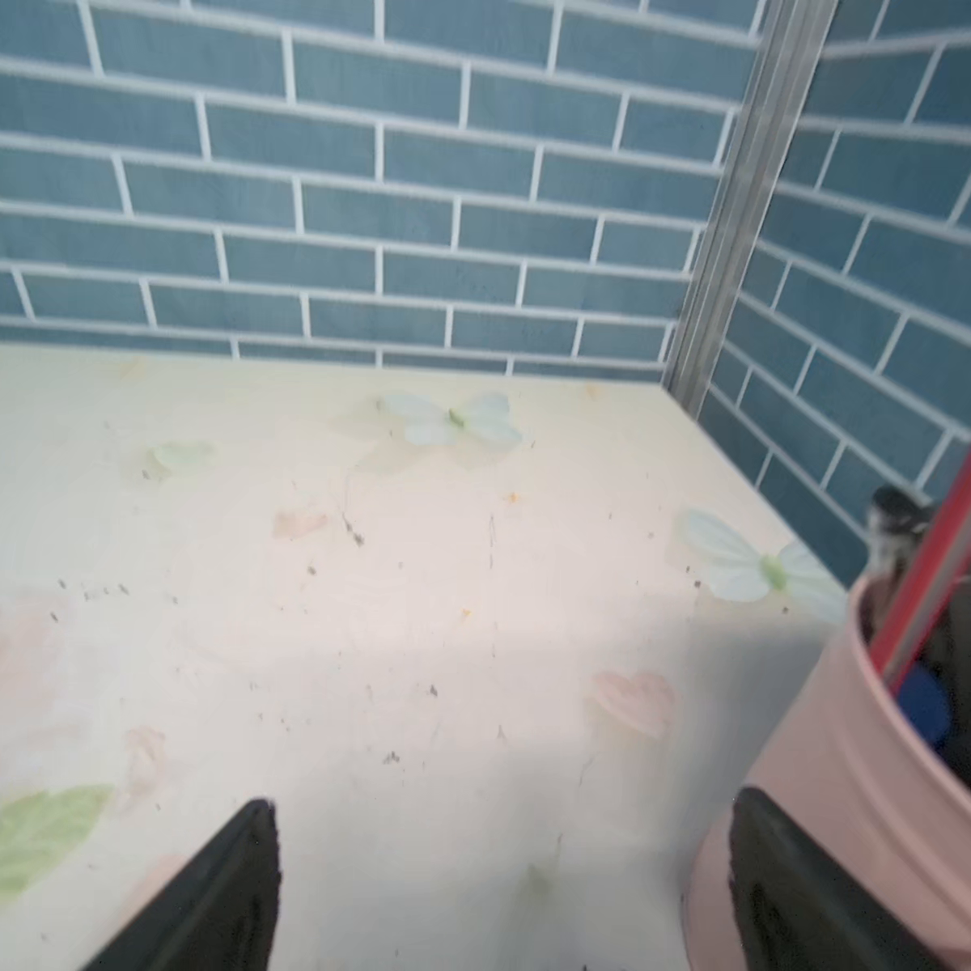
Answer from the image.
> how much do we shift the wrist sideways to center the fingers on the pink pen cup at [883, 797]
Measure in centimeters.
7.5 right
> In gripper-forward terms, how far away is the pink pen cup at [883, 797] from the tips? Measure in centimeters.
0.8
